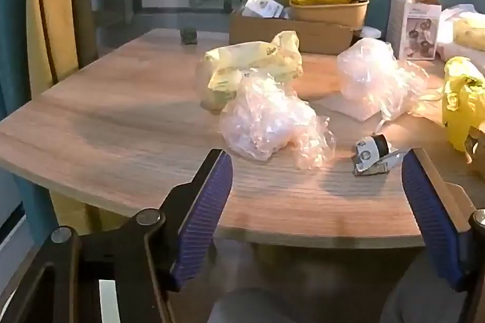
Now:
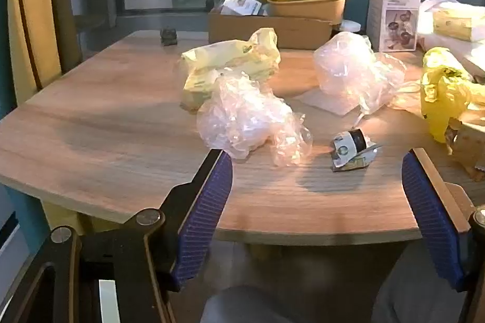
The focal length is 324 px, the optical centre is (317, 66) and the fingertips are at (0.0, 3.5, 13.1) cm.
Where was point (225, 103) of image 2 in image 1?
[250, 104]
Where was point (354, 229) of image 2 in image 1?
[374, 233]
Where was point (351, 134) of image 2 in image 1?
[374, 140]
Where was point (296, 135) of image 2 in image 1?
[319, 138]
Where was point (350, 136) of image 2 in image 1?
[373, 141]
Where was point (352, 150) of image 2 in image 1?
[374, 155]
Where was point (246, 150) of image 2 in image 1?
[269, 152]
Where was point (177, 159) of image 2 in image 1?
[198, 158]
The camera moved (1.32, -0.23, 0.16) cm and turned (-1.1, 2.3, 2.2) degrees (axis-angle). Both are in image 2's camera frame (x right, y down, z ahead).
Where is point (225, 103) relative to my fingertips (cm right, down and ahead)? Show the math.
In image 1: (250, 104)
Lens distortion: too large to triangulate
Estimated depth ≈ 30.1 cm
Right of the camera ≈ -8.8 cm
Down from the camera ≈ 3.5 cm
Offset = (right, down, depth) - fingertips = (-8.8, 3.5, 30.1) - (0.0, 3.5, 13.1) = (-8.8, 0.0, 17.0) cm
Would closing now pinch that exact spot? no
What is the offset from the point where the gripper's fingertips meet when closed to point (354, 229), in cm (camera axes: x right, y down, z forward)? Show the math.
In image 1: (374, 233)
Lens distortion: too large to triangulate
Estimated depth ≈ 23.5 cm
Right of the camera ≈ 3.0 cm
Down from the camera ≈ 13.0 cm
Offset = (right, down, depth) - fingertips = (3.0, 13.0, 23.5) - (0.0, 3.5, 13.1) = (3.0, 9.5, 10.4) cm
Would closing now pinch that exact spot? no
